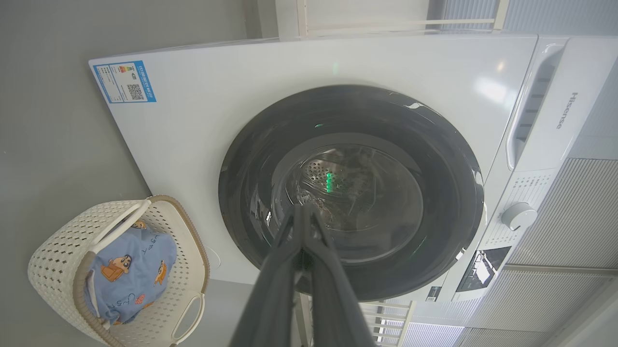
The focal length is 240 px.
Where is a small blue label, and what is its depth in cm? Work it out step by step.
Position in the image: (121, 76)
Edge pixels: (122, 62), (127, 102)
Size in pixels = sqrt((127 - 122)^2 + (102 - 62)^2) = 40 px
Real size ≈ 6.4 cm
Distance from the camera = focal length * real size / size in pixels = 240 * 6.4 / 40 = 38.4 cm
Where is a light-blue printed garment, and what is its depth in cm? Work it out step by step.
Position in the image: (132, 264)
Edge pixels: (96, 301), (172, 239)
Size in pixels = sqrt((172 - 96)^2 + (301 - 239)^2) = 98 px
Real size ≈ 16.4 cm
Distance from the camera = focal length * real size / size in pixels = 240 * 16.4 / 98 = 40.2 cm
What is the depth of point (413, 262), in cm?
45.8
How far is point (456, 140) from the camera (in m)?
0.319
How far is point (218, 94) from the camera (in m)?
0.367
